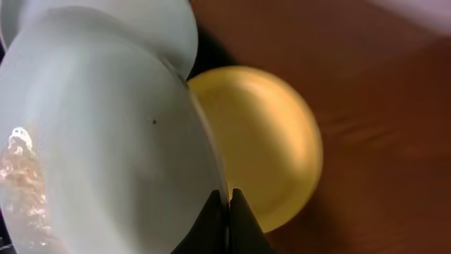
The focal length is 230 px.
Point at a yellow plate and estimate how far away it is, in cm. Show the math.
Position in the image: (257, 113)
Endpoints: (238, 67), (294, 216)
Size in pixels = sqrt((294 - 238)^2 + (216 - 67)^2) = 159 px
Real size ≈ 18.9 cm
Depth = focal length * real size / size in pixels = 230 * 18.9 / 159 = 27.3 cm
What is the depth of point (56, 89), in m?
0.127
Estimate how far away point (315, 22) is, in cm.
42.6
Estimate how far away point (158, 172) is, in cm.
11.6
